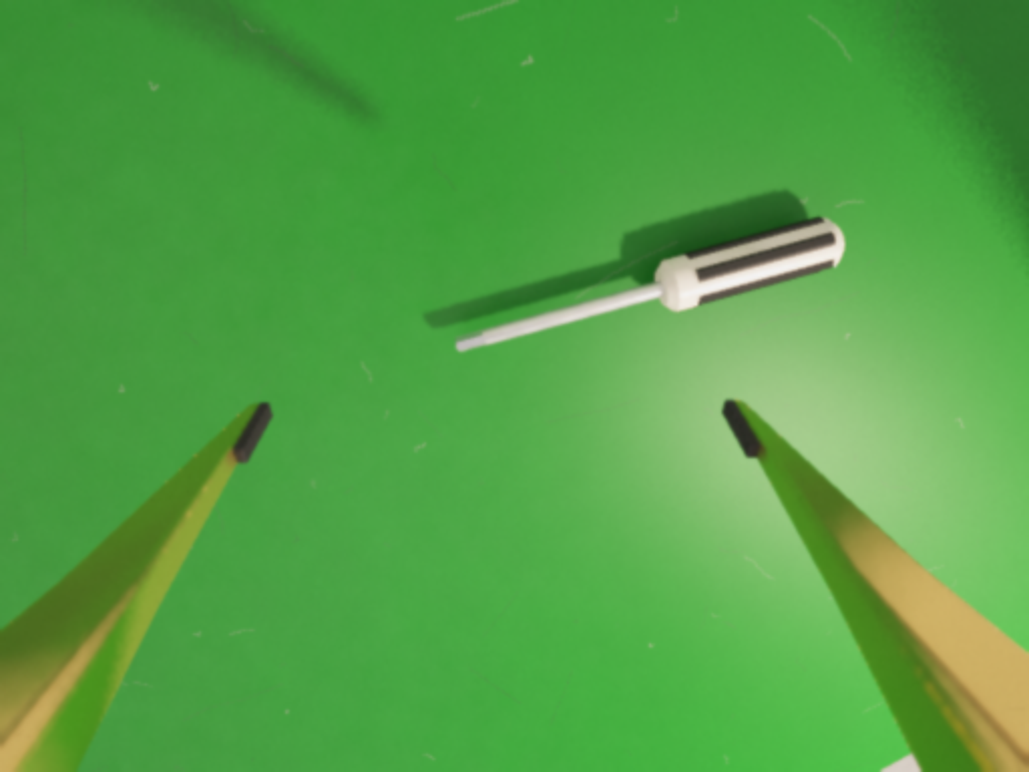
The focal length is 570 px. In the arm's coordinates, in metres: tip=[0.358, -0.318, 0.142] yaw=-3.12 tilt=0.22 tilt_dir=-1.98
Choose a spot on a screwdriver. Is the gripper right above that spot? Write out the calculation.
Screwdriver: at (702, 276)
Where the gripper would land: (477, 313)
Gap right in the image ~ 0.076 m
Gap up in the image ~ 0.016 m
Image right, in the arm's axes = (cos(yaw), sin(yaw)) = (cos(-3.12), sin(-3.12)) = (-1.000, -0.022)
Image up, in the arm's axes = (-sin(yaw), cos(yaw)) = (0.022, -1.000)
Move = gap right * image right + gap up * image up = 0.076 * (-1.000, -0.022) + 0.016 * (0.022, -1.000) = (-0.076, -0.018) m
Target = tip + move = (0.358, -0.318) + (-0.076, -0.018) = (0.282, -0.336) m
Distance to move = sqrt((-0.076)**2 + (-0.018)**2) = 0.078 m
Lined up (within 0.02 m)? 0.078 >= 0.02, so no
